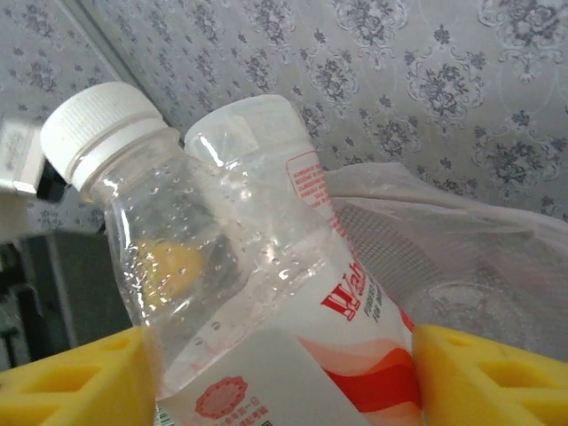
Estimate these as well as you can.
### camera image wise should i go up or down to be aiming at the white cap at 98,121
up

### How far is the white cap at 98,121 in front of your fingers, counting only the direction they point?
0.02 m

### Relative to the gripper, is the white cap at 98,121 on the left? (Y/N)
Y

